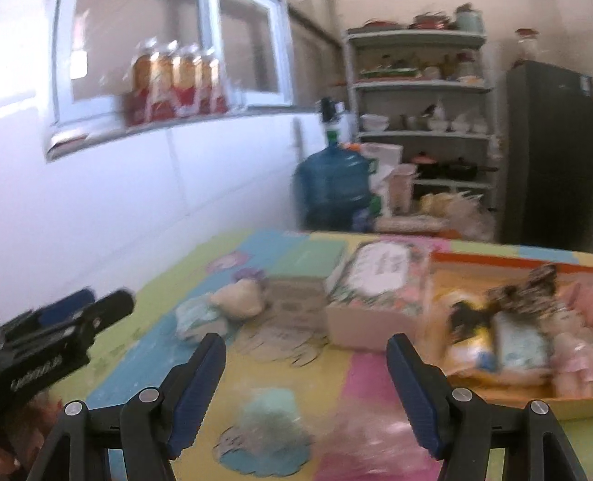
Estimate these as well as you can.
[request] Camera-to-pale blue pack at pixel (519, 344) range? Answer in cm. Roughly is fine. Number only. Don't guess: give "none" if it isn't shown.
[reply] 18
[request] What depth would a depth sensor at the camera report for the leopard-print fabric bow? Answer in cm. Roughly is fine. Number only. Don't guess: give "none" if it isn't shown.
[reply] 20
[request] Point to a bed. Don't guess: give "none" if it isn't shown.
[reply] none
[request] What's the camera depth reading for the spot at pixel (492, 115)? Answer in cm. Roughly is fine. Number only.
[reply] 145
